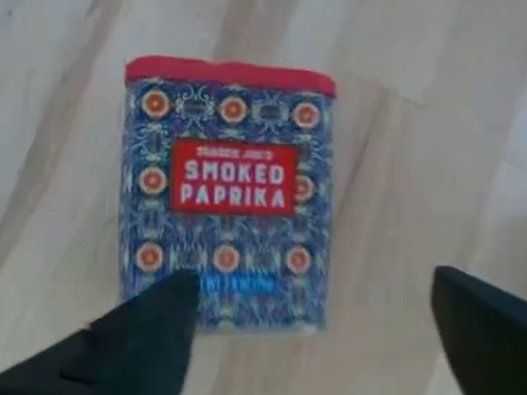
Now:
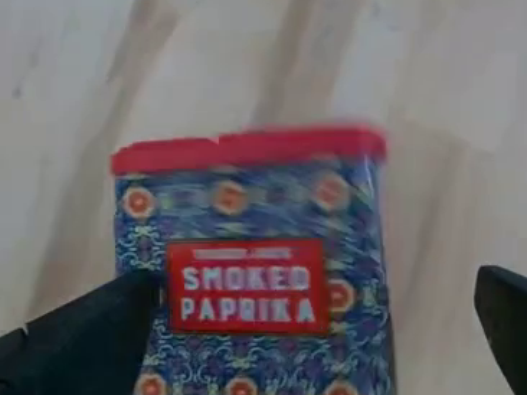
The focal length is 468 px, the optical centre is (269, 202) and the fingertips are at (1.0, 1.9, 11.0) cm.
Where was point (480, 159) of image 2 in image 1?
[409, 106]
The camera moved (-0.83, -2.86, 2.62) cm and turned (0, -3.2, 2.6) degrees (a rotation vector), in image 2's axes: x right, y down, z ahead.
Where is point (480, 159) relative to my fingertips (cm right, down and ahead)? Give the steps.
Match in image 1: (409, 106)
Lens distortion: small
Corrected for the turn = (409, 106) rotated by (0, 3.2, -2.6) degrees = (433, 97)
Parallax in y = 97 - 159 = -62 px
Pixels from centre = 97 - 202 = -105 px
Depth = (focal length · move down - pixels from centre · move ahead) / parallax = (468 · (-2.86) - (-105) · 2.62) / (-62) = (-1338.48 - (-275.1)) / (-62) = -1063.38 / (-62) = 17.2 cm
Right of the camera = (x - centre x) · depth / focal length = (480 - 269) · 17.2 / 468 = 7.8 cm
Down from the camera = (y - centre y) · depth / focal length = (159 - 202) · 17.2 / 468 = -1.6 cm
Offset = (right, down, depth) - fingertips = (7.8, -1.6, 17.2) - (1.0, 1.9, 11.0) = (6.8, -3.5, 6.2) cm
Would the fingertips close on that exact spot? no
